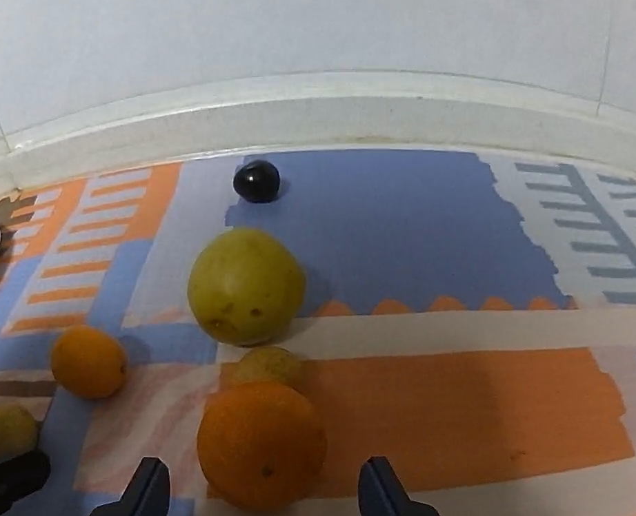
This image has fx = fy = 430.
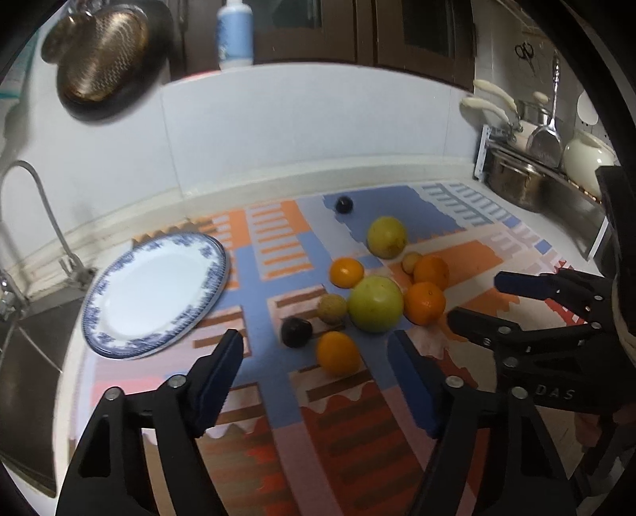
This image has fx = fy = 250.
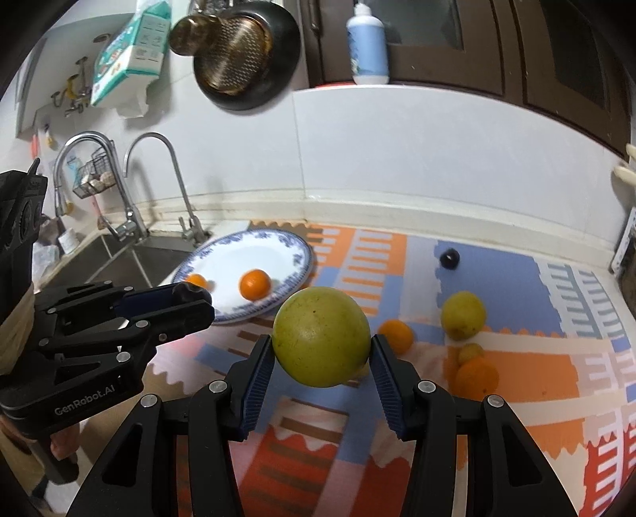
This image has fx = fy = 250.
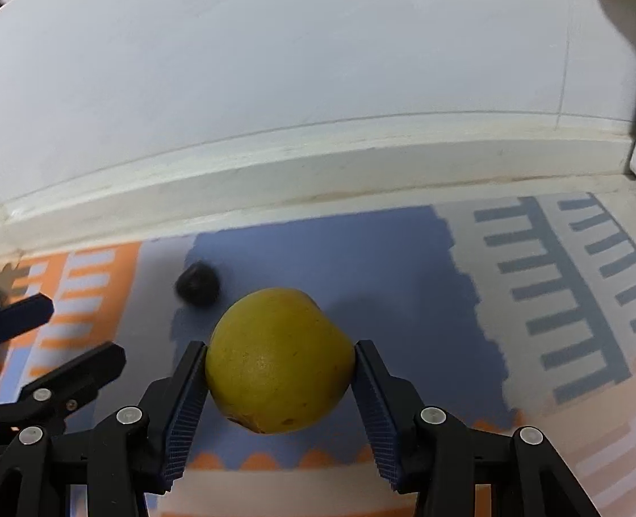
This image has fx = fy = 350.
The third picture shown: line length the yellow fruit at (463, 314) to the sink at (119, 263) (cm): 72
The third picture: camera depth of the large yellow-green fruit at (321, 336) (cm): 10
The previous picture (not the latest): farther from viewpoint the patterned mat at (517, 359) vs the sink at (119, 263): sink
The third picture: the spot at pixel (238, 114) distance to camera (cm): 37
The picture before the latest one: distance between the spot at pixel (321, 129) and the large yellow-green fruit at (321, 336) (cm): 37
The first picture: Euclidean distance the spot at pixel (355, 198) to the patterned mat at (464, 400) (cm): 16
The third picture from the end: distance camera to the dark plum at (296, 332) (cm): 19
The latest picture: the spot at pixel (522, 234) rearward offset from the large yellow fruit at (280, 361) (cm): 14
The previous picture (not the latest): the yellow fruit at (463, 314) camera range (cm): 20
